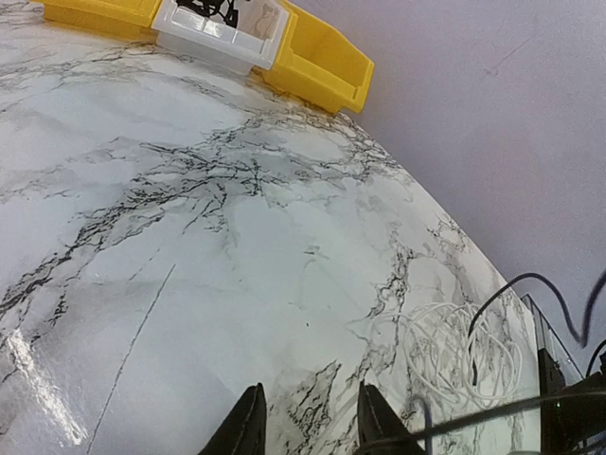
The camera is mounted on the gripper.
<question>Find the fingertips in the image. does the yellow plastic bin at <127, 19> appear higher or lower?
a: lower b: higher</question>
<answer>b</answer>
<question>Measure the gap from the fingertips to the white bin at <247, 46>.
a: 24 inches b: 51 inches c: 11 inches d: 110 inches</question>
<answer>c</answer>
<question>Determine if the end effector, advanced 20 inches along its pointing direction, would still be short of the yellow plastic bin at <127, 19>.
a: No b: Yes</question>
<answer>a</answer>
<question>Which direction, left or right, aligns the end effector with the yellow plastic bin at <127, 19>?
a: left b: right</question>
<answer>a</answer>
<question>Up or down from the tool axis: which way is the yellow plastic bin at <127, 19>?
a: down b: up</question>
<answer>b</answer>
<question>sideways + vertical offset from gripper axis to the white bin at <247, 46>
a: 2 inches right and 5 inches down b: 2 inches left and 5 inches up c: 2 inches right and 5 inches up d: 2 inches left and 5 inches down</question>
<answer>b</answer>
